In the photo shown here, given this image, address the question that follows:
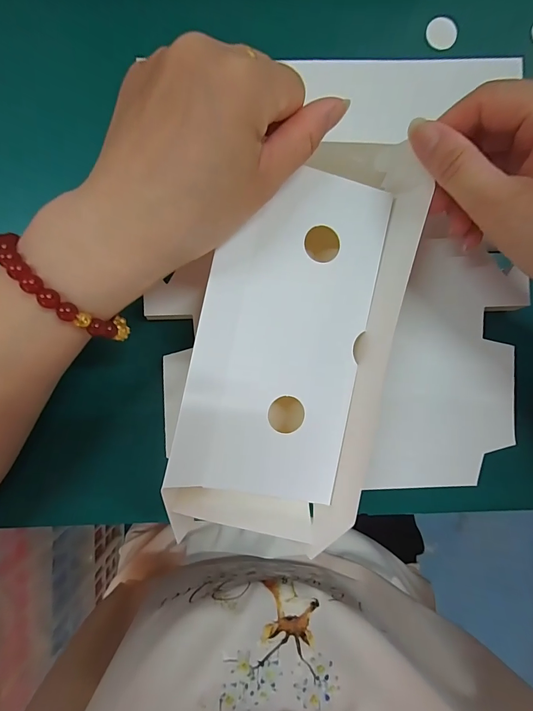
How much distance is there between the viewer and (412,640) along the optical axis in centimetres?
23.5

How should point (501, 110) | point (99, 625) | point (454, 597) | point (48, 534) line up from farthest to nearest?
point (454, 597) > point (48, 534) > point (99, 625) > point (501, 110)

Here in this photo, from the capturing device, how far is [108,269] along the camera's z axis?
14.2cm

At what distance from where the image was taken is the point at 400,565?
332 mm

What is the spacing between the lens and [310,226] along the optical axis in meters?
0.190

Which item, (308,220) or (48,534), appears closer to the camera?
(308,220)

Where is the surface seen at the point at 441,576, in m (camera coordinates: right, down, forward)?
(0.479, 0.607, 0.963)

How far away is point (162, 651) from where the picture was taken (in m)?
0.193

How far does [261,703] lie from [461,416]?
19.4 centimetres

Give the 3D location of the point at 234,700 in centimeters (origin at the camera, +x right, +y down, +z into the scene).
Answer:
(-1.7, 17.9, 18.2)

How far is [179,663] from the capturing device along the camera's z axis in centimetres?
19.1

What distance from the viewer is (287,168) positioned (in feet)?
0.540

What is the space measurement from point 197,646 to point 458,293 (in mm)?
259

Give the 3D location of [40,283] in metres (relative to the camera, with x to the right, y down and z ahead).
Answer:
(-0.089, -0.029, 0.139)

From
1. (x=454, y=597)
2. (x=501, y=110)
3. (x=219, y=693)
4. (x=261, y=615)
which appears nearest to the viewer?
(x=501, y=110)

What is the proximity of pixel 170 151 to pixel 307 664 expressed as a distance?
0.263m

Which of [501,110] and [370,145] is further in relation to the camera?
[370,145]

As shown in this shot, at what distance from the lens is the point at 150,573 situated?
343 millimetres

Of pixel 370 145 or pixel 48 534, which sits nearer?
pixel 370 145

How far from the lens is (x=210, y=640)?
20.3 centimetres

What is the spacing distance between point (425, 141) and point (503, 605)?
45.47 inches

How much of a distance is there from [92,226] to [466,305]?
21.1 centimetres

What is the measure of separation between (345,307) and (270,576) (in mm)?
195
